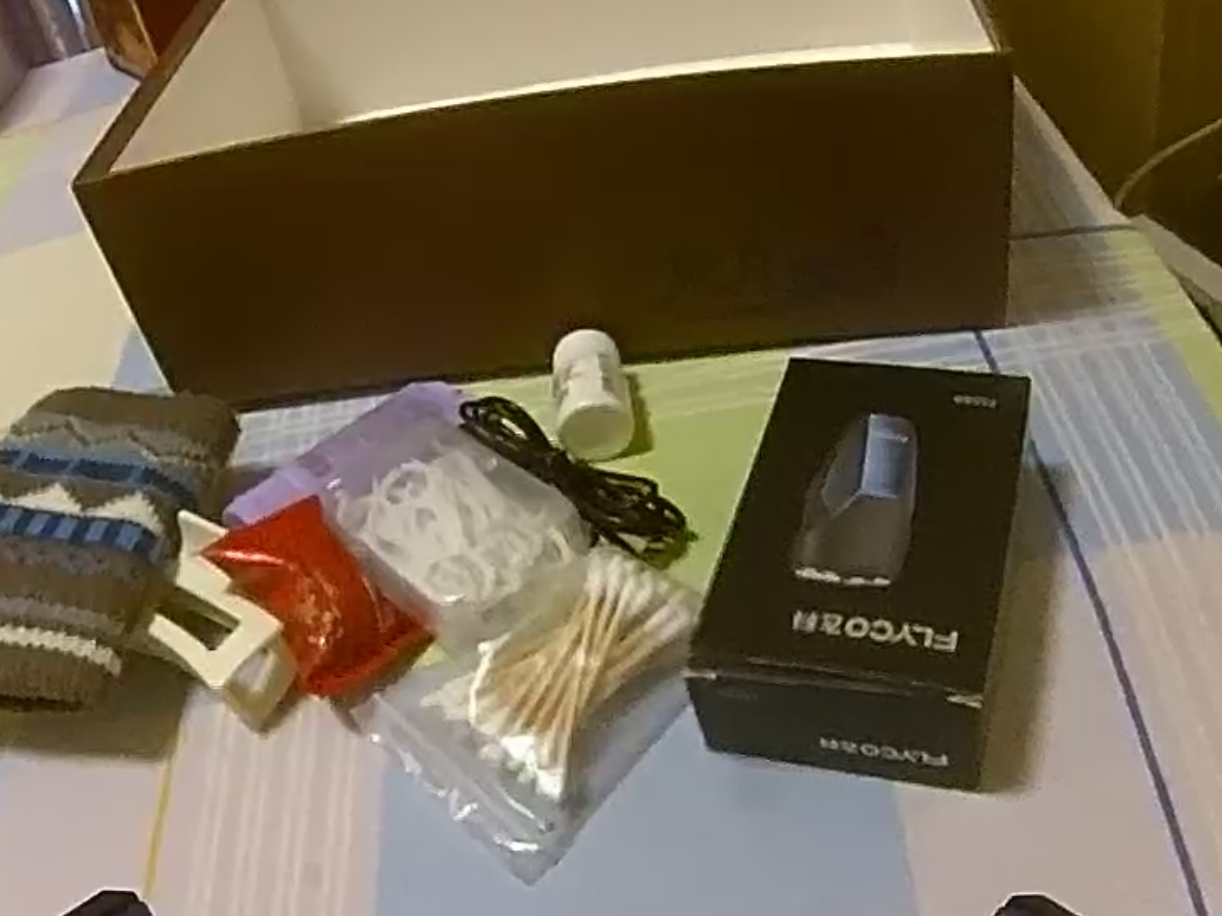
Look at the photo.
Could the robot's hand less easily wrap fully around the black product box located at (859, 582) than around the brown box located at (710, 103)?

No.

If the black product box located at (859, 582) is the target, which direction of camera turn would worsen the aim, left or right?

Left.

